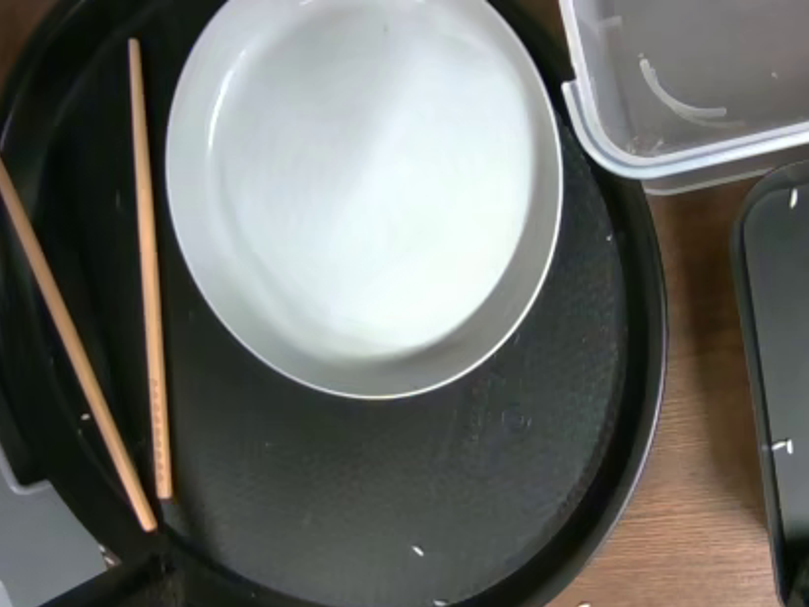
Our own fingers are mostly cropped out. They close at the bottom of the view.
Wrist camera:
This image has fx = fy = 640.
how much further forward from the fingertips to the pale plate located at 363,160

Looking down the gripper's axis, the fingertips are behind the pale plate located at 363,160 by 23 cm.

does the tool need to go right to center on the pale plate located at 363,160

nope

